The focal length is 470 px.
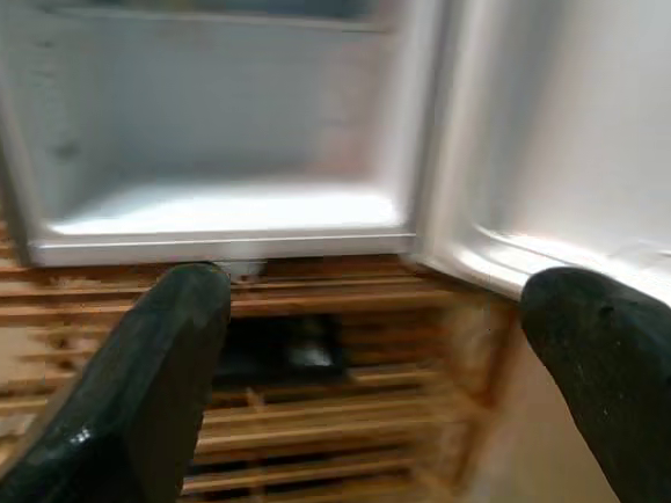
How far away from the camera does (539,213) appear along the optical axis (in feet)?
1.129

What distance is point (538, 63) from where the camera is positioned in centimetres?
30.7

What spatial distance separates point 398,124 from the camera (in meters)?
0.491

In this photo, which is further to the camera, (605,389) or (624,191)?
(624,191)

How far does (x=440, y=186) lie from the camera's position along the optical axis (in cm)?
37.8

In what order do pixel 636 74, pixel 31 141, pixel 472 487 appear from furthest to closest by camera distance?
1. pixel 472 487
2. pixel 31 141
3. pixel 636 74

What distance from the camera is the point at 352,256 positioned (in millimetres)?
486

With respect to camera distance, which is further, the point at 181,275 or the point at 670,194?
the point at 670,194

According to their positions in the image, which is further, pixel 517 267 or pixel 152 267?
pixel 152 267

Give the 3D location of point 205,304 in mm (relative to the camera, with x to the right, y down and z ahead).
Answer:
(-23, 9, 83)

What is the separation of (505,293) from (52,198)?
41.4 cm

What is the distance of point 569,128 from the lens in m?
0.312

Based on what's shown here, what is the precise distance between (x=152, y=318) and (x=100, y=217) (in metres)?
0.422

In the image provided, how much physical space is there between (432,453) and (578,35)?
0.684 meters

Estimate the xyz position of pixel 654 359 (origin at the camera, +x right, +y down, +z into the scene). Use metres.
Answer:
(0.045, 0.015, 0.065)

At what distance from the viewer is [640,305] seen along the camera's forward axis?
7.2 cm

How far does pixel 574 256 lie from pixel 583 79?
115 millimetres

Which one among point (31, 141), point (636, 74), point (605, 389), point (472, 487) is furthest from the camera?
point (472, 487)

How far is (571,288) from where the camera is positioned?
0.084m

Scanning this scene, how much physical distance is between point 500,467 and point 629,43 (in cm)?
55.7

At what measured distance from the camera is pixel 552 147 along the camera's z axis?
0.325 meters

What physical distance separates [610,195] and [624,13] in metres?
0.109

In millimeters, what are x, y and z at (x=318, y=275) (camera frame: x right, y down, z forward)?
(-17, 24, 467)
